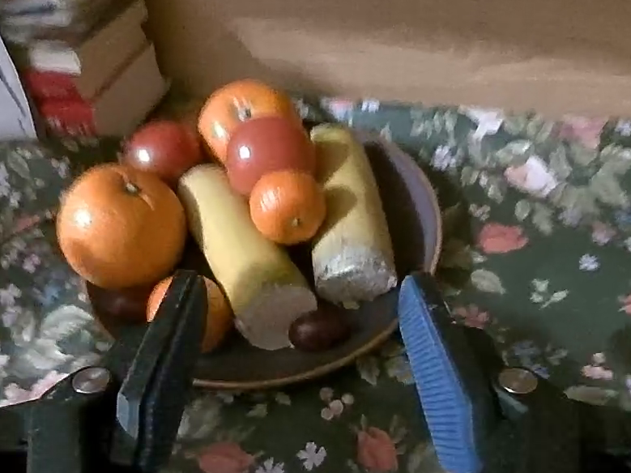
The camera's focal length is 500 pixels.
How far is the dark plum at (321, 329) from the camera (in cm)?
22.0
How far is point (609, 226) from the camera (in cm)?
25.6
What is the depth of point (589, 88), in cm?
31.6
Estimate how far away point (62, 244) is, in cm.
22.9
